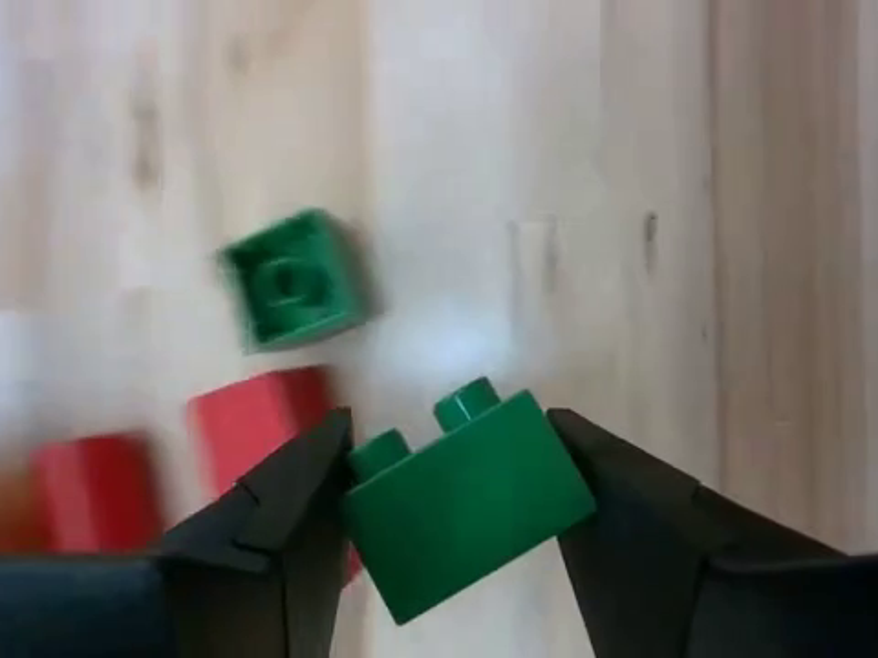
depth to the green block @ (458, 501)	80 millimetres.
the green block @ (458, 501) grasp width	19 millimetres.
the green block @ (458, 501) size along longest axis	31 millimetres.
